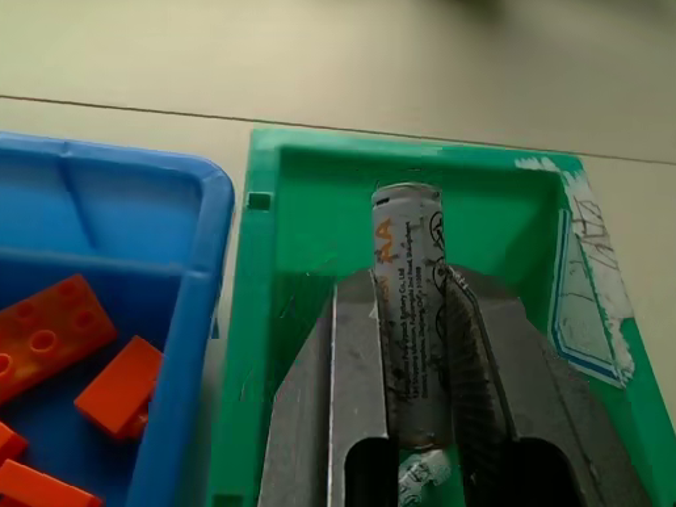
range to pixel 226,491: 120 mm.
farther of pixel 418,116 and pixel 70,455: Pixel 418,116.
pixel 84,285 distance to camera: 202 mm.
pixel 618,160 depth value: 338 mm.
estimated depth of pixel 62,415: 184 mm.
pixel 389,262 depth (from camera): 90 mm.
measured distance pixel 618,160 to pixel 389,262: 309 mm.
